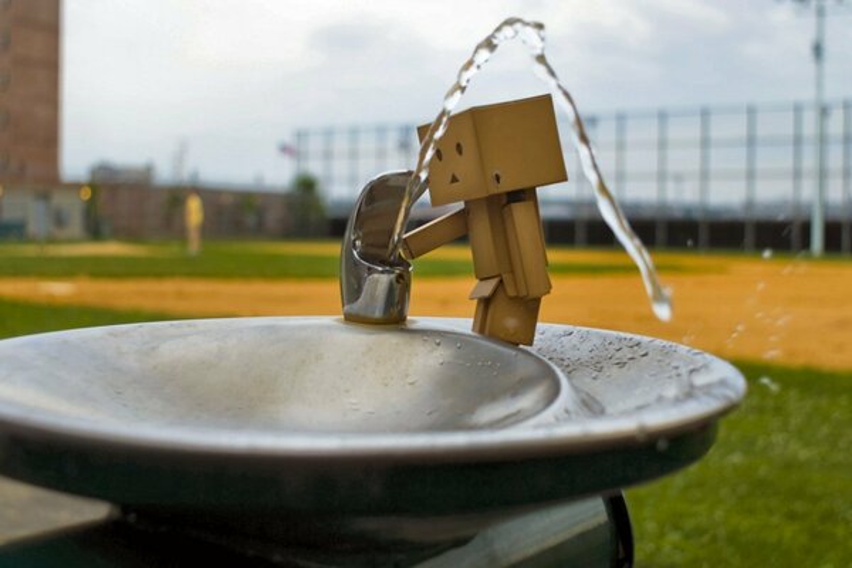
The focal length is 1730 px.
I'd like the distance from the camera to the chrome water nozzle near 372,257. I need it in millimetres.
The depth of the chrome water nozzle near 372,257 is 932 millimetres.
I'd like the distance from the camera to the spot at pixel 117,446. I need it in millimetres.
The depth of the spot at pixel 117,446 is 660 millimetres.
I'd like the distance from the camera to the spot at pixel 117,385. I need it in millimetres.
The depth of the spot at pixel 117,385 is 839 millimetres.
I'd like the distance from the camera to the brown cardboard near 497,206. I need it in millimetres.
The depth of the brown cardboard near 497,206 is 896 millimetres.
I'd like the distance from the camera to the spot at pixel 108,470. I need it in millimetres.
The depth of the spot at pixel 108,470 is 674 millimetres.
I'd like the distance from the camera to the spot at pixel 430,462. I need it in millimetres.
The depth of the spot at pixel 430,462 is 655 millimetres.
